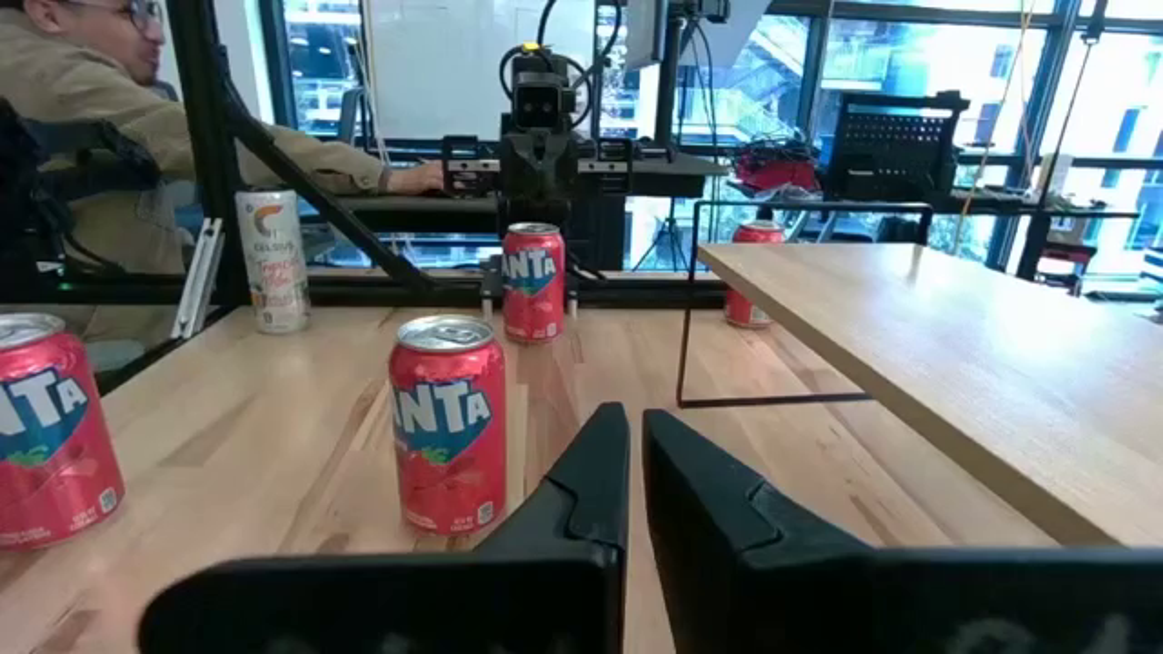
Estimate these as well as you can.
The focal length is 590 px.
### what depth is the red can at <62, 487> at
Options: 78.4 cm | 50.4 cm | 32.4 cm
32.4 cm

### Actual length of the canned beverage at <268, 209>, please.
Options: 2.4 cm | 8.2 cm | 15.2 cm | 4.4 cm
15.2 cm

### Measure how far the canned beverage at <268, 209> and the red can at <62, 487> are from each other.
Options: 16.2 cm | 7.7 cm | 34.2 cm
34.2 cm

